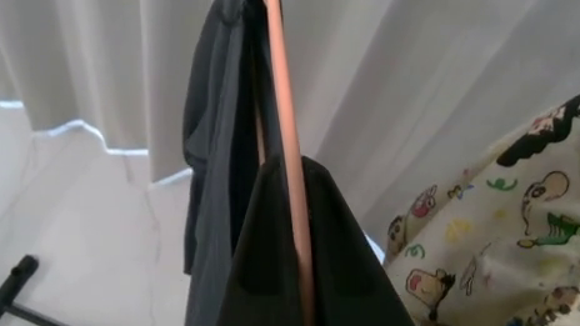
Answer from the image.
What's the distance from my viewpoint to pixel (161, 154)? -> approx. 46 inches
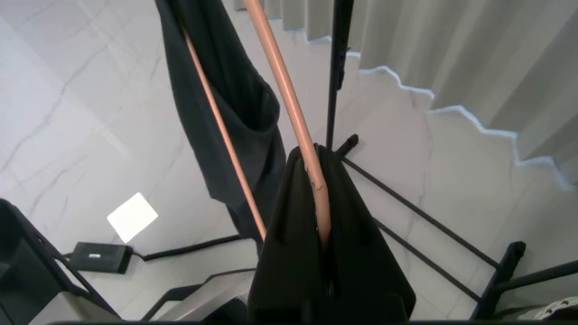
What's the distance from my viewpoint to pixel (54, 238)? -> approx. 44 inches
